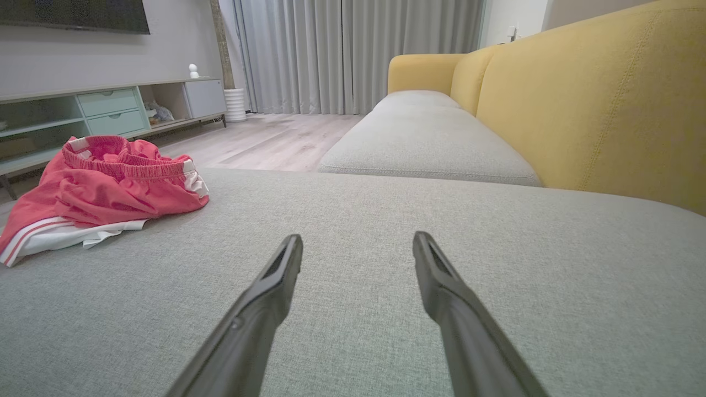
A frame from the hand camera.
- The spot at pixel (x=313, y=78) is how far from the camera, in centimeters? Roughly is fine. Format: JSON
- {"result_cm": 367}
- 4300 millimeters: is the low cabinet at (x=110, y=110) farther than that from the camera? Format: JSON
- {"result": false}
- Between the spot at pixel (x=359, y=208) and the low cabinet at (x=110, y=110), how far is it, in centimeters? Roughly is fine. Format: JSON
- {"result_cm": 237}
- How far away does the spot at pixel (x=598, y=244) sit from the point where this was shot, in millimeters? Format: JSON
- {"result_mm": 279}
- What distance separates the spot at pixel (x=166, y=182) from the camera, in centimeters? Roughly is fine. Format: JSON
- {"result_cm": 33}
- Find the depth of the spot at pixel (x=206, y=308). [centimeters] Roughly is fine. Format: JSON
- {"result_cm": 22}
